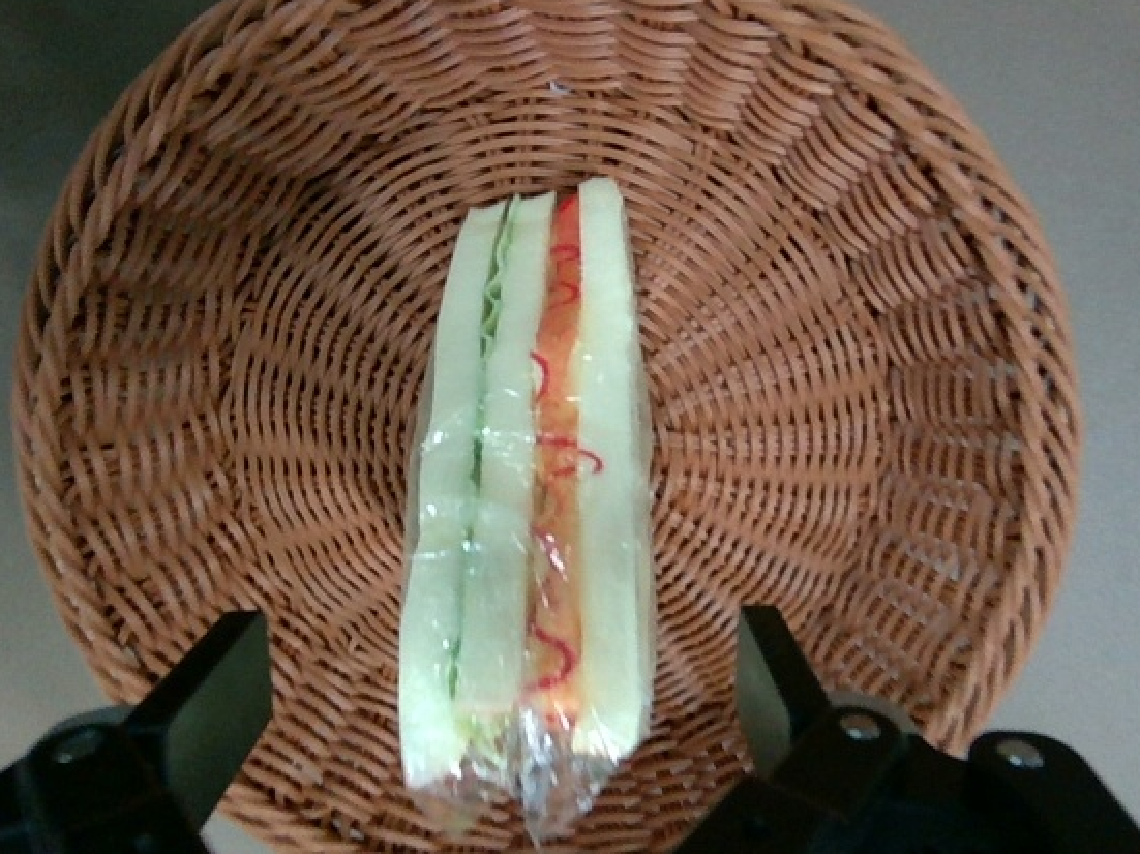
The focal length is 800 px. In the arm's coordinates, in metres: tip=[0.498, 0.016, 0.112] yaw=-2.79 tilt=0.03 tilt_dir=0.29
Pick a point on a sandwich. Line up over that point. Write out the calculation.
Sandwich: at (532, 482)
Where the gripper would land: (554, 624)
Error right in the picture ≈ -0.006 m
Error up in the picture ≈ 0.025 m
Picture right, in the arm's axes = (cos(yaw), sin(yaw)) = (cos(-2.79), sin(-2.79)) = (-0.939, -0.344)
Picture up, in the arm's axes = (-sin(yaw), cos(yaw)) = (0.344, -0.939)
Move = error right × picture right + error up × picture up = -0.006 × (-0.939, -0.344) + 0.025 × (0.344, -0.939) = (0.014, -0.021) m
Goal = tip + move = (0.498, 0.016) + (0.014, -0.021) = (0.512, -0.005) m
Length of the move = √(0.014² + (-0.021)²) = 0.025 m
Already lined up (within 0.02 m)? 0.025 ≥ 0.02, so no
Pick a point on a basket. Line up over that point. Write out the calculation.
Basket: at (857, 379)
Where the gripper would land: (554, 624)
Error right in the picture ≈ 0.087 m
Error up in the picture ≈ 0.033 m
Picture right, in the arm's axes = (cos(yaw), sin(yaw)) = (cos(-2.79), sin(-2.79)) = (-0.939, -0.344)
Picture up, in the arm's axes = (-sin(yaw), cos(yaw)) = (0.344, -0.939)
Move = error right × picture right + error up × picture up = 0.087 × (-0.939, -0.344) + 0.033 × (0.344, -0.939) = (-0.070, -0.061) m
Goal = tip + move = (0.498, 0.016) + (-0.070, -0.061) = (0.428, -0.045) m
Length of the move = √((-0.070)² + (-0.061)²) = 0.093 m
Already lined up (within 0.02 m)? 0.093 ≥ 0.02, so no
